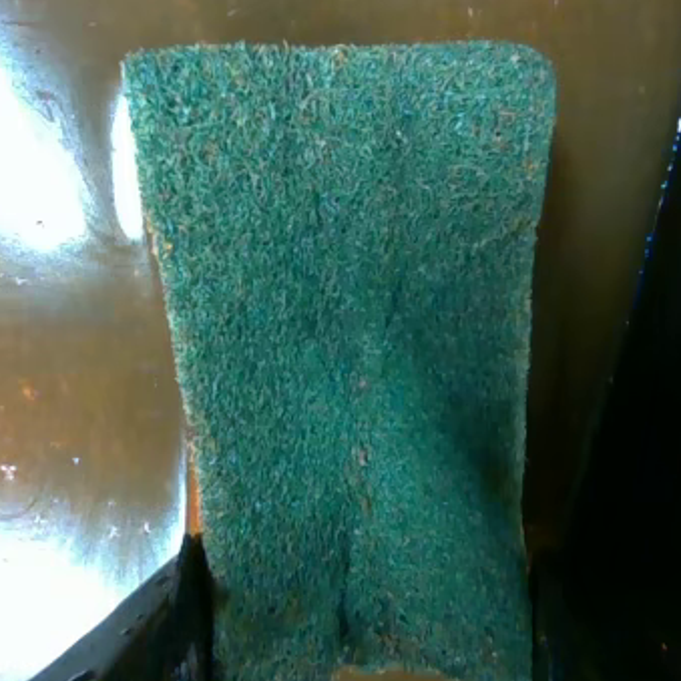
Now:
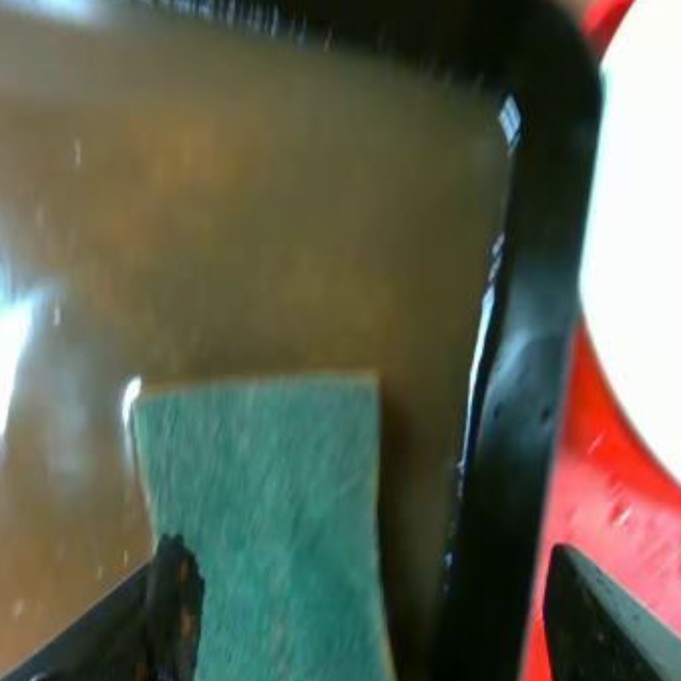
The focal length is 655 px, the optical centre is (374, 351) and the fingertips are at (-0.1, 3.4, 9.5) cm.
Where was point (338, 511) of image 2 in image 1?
[467, 283]
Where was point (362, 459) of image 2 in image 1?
[519, 194]
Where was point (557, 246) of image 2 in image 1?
out of view
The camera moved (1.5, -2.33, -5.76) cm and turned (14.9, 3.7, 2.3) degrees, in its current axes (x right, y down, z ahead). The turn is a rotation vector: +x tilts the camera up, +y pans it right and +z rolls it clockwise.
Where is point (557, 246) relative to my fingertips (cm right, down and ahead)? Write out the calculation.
In image 1: out of view, so can't triangulate
Depth: about 15.8 cm
Right of the camera = (x - centre x) * depth / focal length = (557 - 374) * 15.8 / 655 = 4.4 cm
Down from the camera = (y - centre y) * depth / focal length = (246 - 351) * 15.8 / 655 = -2.5 cm
From the fingertips = (right, down, depth) - fingertips = (4.4, -2.5, 15.8) - (-0.1, 3.4, 9.5) = (4.5, -5.9, 6.3) cm
Between the fingers? no
